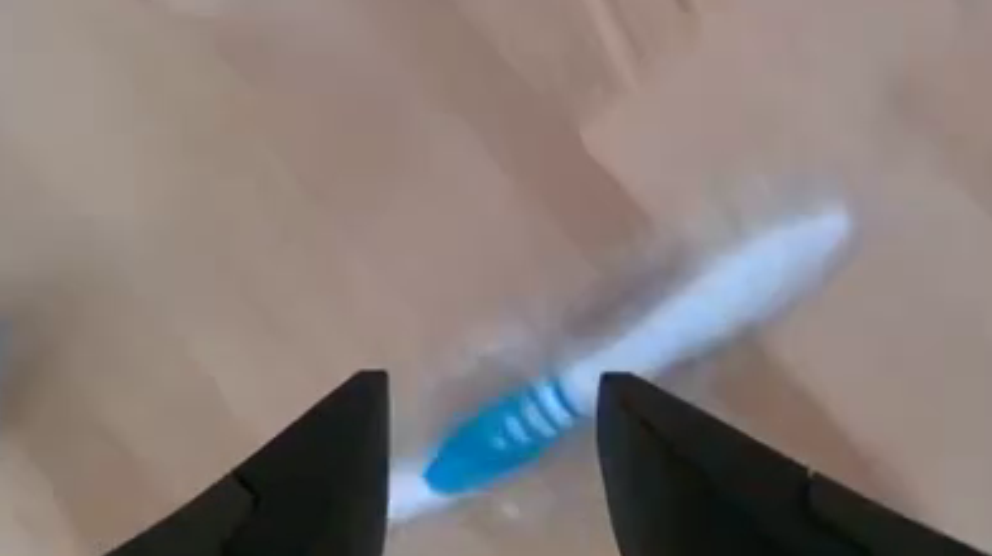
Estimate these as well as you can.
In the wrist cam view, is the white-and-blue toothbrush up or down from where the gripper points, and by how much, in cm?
up 0.2 cm

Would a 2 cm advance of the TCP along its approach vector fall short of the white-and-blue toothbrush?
yes

